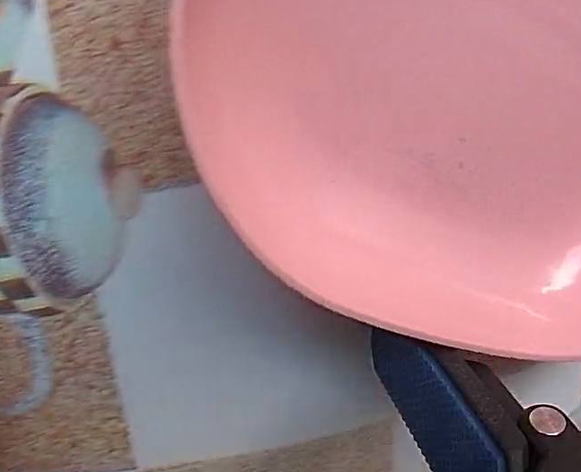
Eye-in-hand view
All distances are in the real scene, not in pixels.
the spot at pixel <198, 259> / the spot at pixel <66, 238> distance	2.9 centimetres
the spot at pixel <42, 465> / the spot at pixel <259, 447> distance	5.5 centimetres
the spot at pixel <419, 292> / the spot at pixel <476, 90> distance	4.5 centimetres
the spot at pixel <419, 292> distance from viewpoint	11.4 centimetres
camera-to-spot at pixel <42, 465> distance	12.5 centimetres
